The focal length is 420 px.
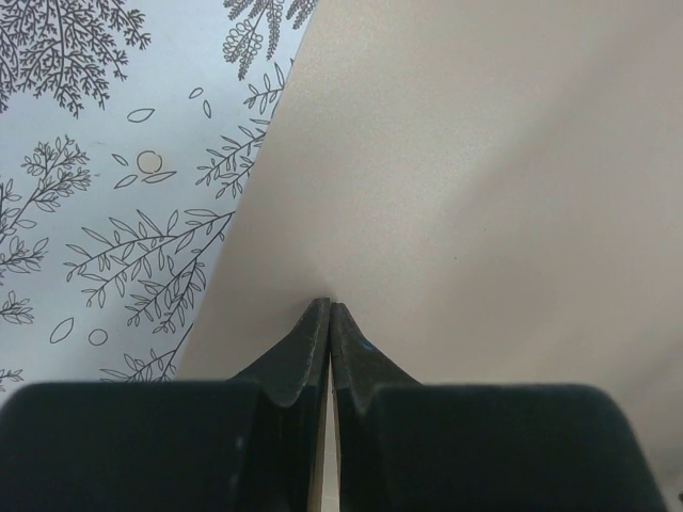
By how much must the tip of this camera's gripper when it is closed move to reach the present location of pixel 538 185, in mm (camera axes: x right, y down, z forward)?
(75, -45, 0)

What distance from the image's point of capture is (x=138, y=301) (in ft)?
0.457

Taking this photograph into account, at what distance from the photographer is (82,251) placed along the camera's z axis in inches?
5.21

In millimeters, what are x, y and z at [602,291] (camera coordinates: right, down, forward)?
(108, 13, 165)

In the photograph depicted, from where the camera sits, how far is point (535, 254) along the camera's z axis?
6.16 inches

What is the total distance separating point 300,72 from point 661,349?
18.7cm

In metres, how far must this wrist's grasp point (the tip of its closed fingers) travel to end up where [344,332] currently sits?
0.040

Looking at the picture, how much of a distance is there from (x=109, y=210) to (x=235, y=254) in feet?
0.135

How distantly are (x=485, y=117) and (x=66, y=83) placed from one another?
0.427ft

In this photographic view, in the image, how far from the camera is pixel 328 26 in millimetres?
127

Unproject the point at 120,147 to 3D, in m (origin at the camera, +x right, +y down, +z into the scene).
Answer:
(-0.065, -0.034, 0.126)

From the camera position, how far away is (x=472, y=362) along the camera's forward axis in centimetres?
16.6

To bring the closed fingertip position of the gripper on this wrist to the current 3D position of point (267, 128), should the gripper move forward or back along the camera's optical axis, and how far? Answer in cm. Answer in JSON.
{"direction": "back", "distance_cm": 1.8}

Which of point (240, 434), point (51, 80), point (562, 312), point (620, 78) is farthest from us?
point (562, 312)

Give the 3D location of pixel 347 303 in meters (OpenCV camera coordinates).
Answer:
(0.005, 0.016, 0.151)

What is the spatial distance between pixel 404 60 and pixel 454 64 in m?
0.016

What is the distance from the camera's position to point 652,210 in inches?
6.25

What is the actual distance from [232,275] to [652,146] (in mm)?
159

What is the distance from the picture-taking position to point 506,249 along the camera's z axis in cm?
15.4

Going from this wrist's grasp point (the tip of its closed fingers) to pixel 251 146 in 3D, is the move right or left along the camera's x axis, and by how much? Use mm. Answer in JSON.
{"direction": "left", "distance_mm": 25}

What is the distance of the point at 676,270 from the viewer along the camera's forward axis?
0.551 ft

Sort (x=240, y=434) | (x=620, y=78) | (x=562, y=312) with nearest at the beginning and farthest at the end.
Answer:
(x=240, y=434) < (x=620, y=78) < (x=562, y=312)

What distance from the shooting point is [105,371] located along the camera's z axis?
0.472 ft

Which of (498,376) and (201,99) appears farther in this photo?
(498,376)

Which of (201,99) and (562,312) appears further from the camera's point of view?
(562,312)
